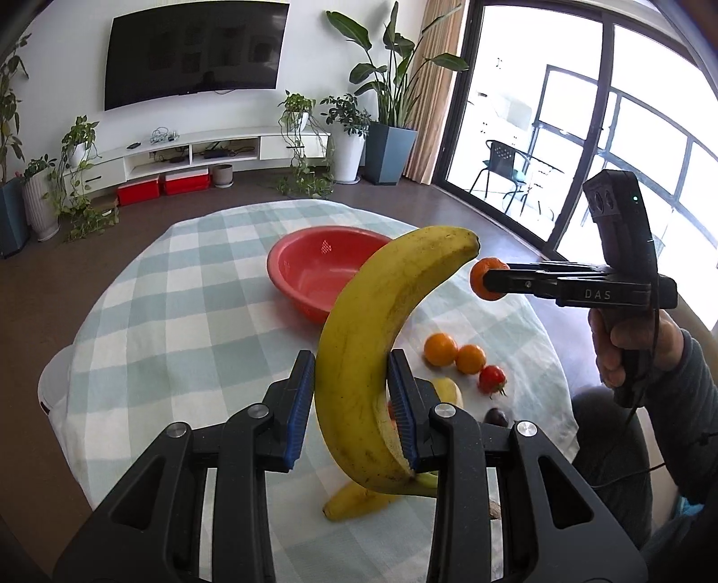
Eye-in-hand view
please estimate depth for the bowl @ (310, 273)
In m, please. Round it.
Close to 0.39 m.
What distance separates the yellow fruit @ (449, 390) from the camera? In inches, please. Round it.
9 in or so.
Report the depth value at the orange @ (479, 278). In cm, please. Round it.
It's 21 cm away.
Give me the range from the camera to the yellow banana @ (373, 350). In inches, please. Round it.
I'd say 4 in.
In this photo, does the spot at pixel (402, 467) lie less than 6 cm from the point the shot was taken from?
Nope
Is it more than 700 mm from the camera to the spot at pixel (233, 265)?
Nope
